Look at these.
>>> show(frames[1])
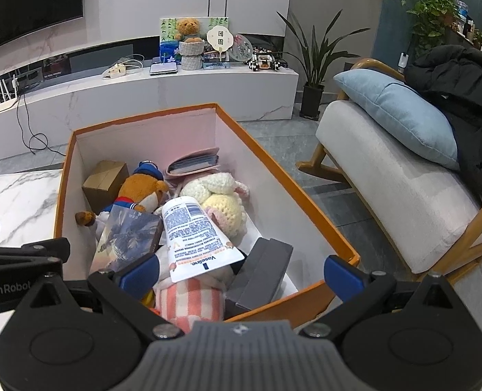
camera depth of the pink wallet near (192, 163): 31.3 centimeters.
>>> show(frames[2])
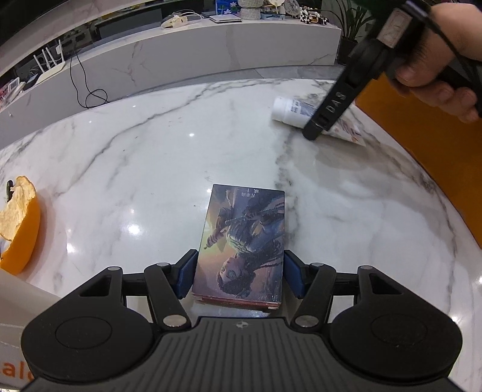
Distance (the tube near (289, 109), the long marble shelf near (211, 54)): 107.1 centimeters.
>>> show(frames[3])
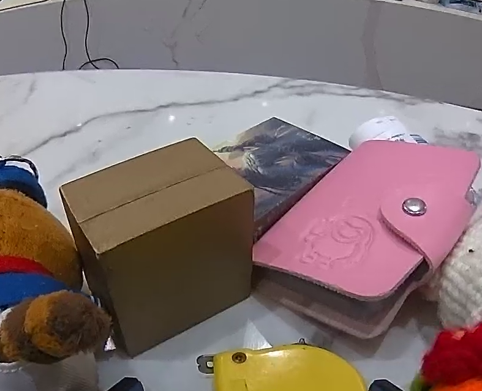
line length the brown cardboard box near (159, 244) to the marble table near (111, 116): 21.2 centimeters.
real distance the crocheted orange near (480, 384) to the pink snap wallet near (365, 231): 7.5 centimeters.
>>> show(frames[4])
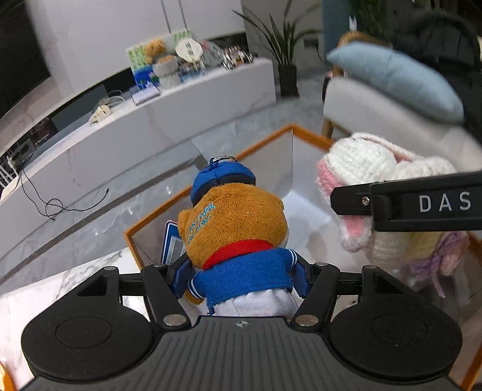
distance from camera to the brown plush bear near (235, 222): 11.8 centimeters.
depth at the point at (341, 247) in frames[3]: 17.0 centimeters.
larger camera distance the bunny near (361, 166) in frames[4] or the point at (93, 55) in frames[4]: The point at (93, 55) in frames[4].
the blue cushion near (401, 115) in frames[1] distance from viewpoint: 46.7 centimeters.
